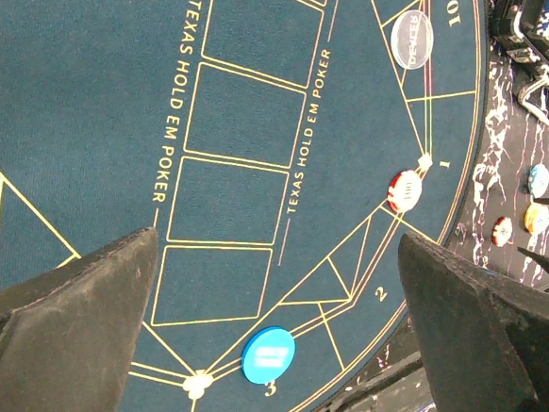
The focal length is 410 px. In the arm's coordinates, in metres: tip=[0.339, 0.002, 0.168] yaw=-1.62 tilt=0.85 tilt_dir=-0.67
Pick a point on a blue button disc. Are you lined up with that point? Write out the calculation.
Blue button disc: pixel (268, 354)
Where the gripper would land, going straight down: (156, 175)
Error right in the picture: about 0.082 m
Error up in the picture: about -0.162 m
Picture right, in the arm's axes = (cos(yaw), sin(yaw)) = (cos(-1.62), sin(-1.62)) = (-0.049, -0.999)
Picture up, in the arm's axes = (-sin(yaw), cos(yaw)) = (0.999, -0.049)
Move = error right * picture right + error up * picture up = 0.082 * (-0.049, -0.999) + (-0.162) * (0.999, -0.049) = (-0.166, -0.074) m
New position = tip + move = (0.339, 0.002) + (-0.166, -0.074) = (0.173, -0.072) m
Distance to move = sqrt((-0.166)^2 + (-0.074)^2) = 0.182 m
Lined up (within 0.02 m)? 0.182 >= 0.02, so no
